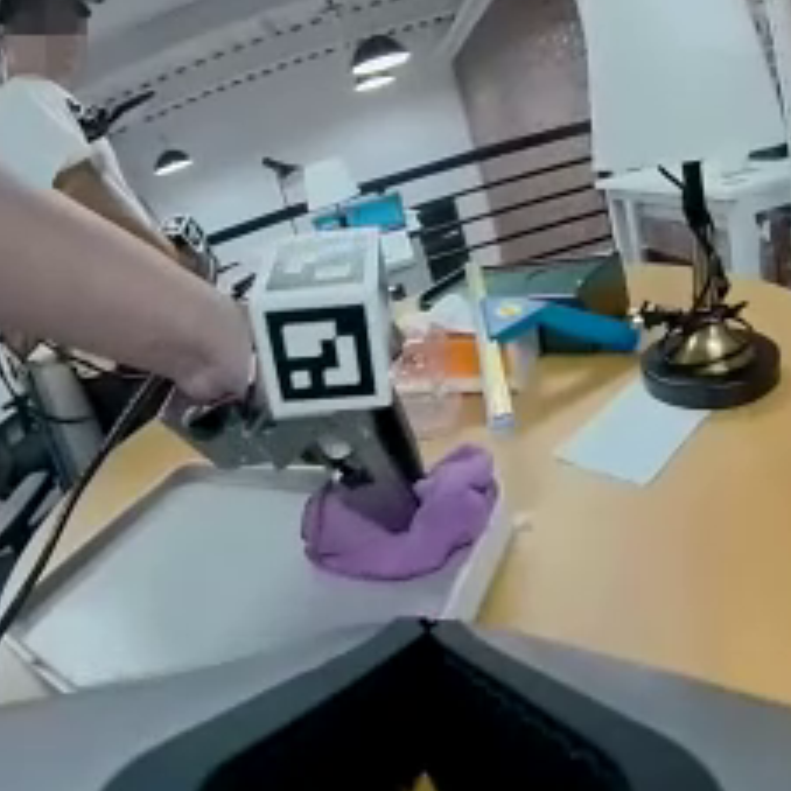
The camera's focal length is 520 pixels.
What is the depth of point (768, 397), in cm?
39.6
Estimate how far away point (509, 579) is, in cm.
31.2
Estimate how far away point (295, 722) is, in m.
0.068
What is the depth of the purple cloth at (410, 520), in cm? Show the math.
Actual span ≈ 13.1 cm
Endpoints: (306, 552), (494, 496)
Span in pixels = √((494 - 306)² + (552 - 496)²) = 196 px
Distance from the camera = focal length × actual span / span in pixels = 520 × 13.1 / 196 = 34.8 cm
